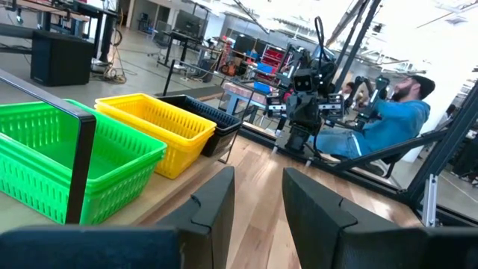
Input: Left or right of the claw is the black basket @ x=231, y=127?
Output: left
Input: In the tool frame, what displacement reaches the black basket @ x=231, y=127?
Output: Left: 2.9 cm, down: 9.3 cm and forward: 36.5 cm
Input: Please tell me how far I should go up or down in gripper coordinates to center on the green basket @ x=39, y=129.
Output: Down: 3.3 cm
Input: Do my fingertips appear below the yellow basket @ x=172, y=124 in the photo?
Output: Yes
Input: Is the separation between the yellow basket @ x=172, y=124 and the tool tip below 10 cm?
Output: No
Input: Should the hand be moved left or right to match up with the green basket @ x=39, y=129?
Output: left
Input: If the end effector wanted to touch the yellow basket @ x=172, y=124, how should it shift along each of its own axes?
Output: Left: 13.1 cm, down: 6.9 cm and forward: 30.9 cm
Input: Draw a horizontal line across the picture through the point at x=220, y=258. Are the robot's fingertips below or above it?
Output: Above
